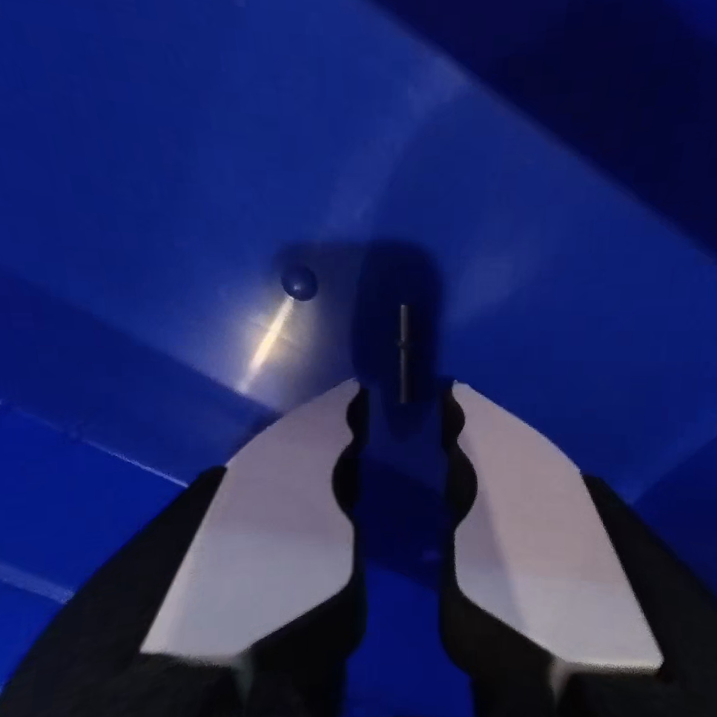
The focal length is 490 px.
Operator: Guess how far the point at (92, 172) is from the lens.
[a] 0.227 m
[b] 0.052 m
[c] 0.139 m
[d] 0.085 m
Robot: [c]
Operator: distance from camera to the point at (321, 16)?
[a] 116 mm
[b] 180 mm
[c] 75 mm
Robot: [a]
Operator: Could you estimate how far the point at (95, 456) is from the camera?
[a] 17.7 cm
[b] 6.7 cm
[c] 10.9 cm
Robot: [a]
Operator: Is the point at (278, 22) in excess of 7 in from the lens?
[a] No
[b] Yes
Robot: [a]
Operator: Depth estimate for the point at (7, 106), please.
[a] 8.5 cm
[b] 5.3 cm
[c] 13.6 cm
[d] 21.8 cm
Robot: [c]
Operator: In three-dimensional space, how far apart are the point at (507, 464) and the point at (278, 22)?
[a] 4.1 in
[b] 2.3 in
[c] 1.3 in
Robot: [a]
